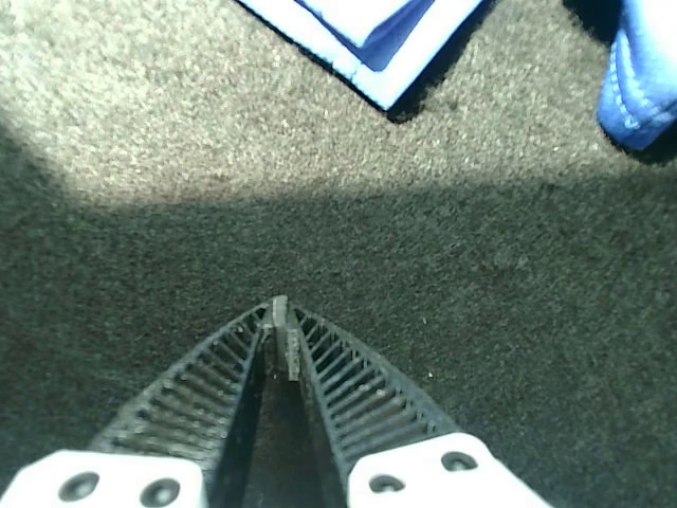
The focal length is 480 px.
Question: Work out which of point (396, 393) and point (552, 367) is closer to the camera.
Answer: Point (396, 393).

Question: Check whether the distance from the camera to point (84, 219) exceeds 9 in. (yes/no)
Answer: No.

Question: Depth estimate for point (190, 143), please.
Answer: 5.4 in.

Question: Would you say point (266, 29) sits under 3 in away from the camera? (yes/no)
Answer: No.

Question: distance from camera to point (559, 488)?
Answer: 5.4 in.

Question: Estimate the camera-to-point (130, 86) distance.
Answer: 5.3 in.

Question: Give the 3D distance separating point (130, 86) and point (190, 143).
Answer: 0.9 in.

